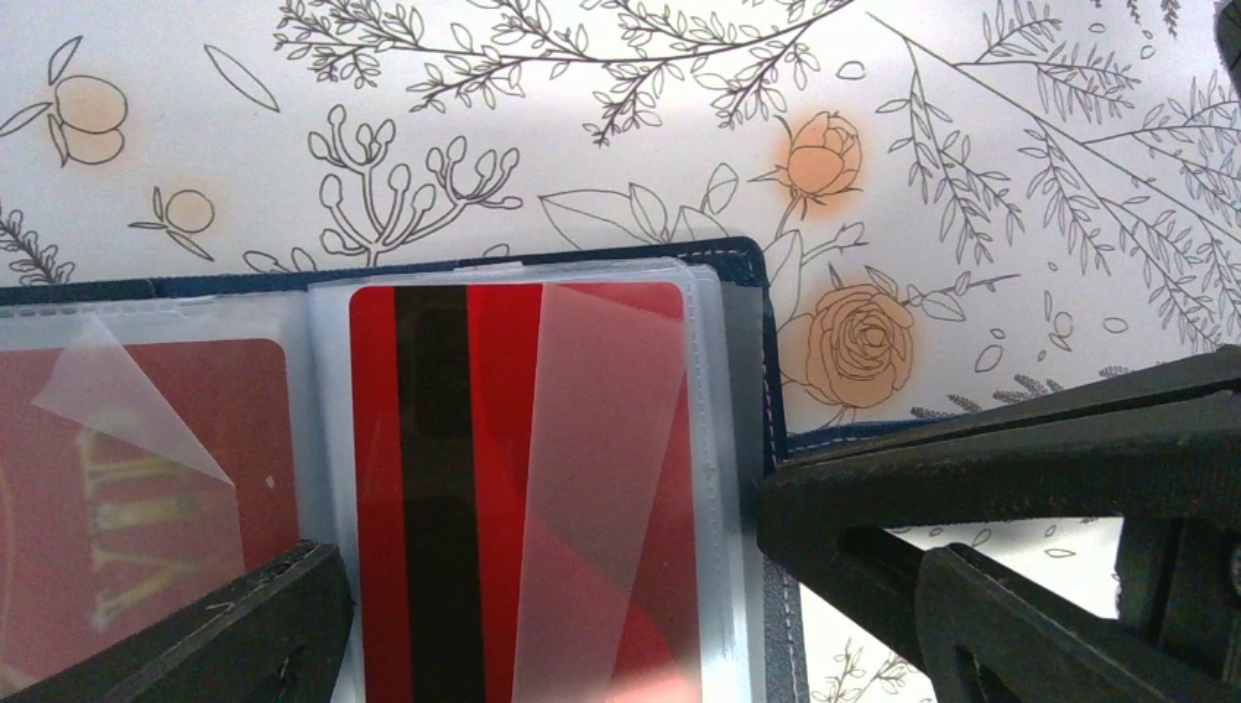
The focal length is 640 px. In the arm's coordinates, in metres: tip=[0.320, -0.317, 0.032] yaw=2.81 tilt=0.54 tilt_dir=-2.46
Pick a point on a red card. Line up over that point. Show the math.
Red card: at (483, 484)
Going straight down, the gripper lands at: (617, 559)
Gap right in the image ≈ -0.022 m
Gap up in the image ≈ 0.014 m
Image right, in the arm's axes = (cos(yaw), sin(yaw)) = (cos(2.81), sin(2.81)) = (-0.946, 0.326)
Image up, in the arm's axes = (-sin(yaw), cos(yaw)) = (-0.326, -0.946)
Move = gap right × image right + gap up × image up = -0.022 × (-0.946, 0.326) + 0.014 × (-0.326, -0.946) = (0.016, -0.020) m
New position = tip + move = (0.320, -0.317) + (0.016, -0.020) = (0.336, -0.337) m
Distance to move = √(0.016² + (-0.020)²) = 0.026 m
Lined up before moving (within 0.02 m)? 0.026 ≥ 0.02, so no
